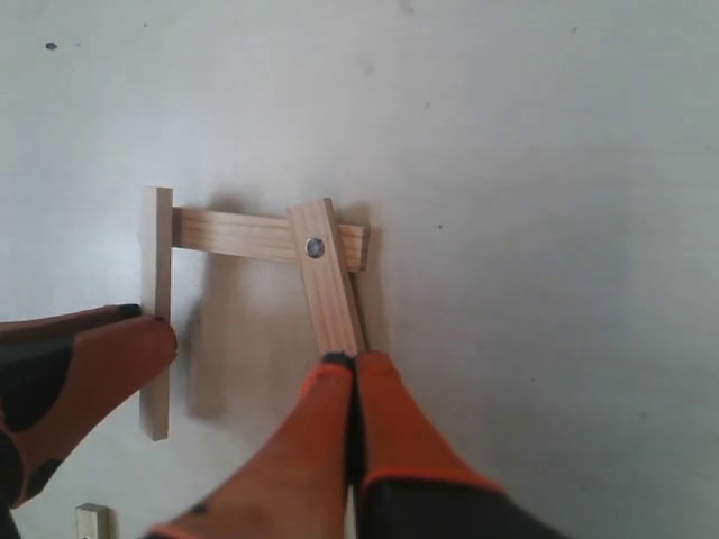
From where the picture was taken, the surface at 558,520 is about 19 cm away.
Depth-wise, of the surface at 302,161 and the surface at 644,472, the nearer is the surface at 644,472.
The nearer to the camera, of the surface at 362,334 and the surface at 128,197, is the surface at 362,334.
